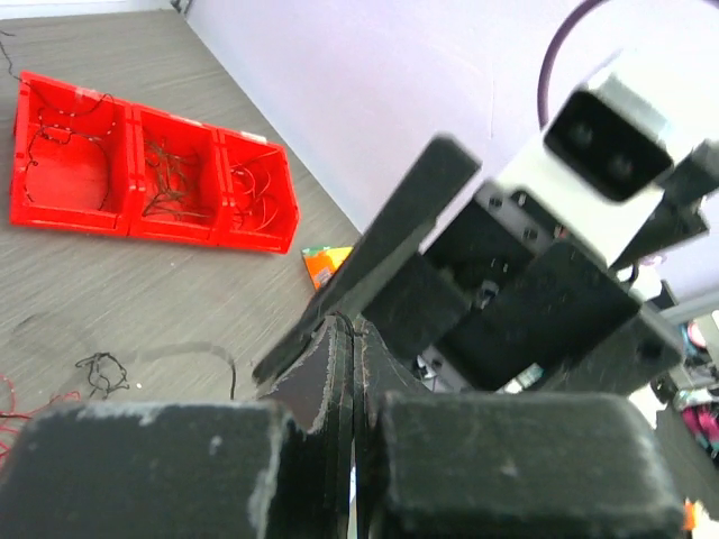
Pixel [702, 430] — depth in centimeters? Digits only.
384.2
Camera-wise, pixel [642, 118] or pixel [310, 207], which is closer?
pixel [642, 118]
What's the spatial distance between pixel [702, 430] and pixel [8, 346] in centimeters? Digits only.
496.5
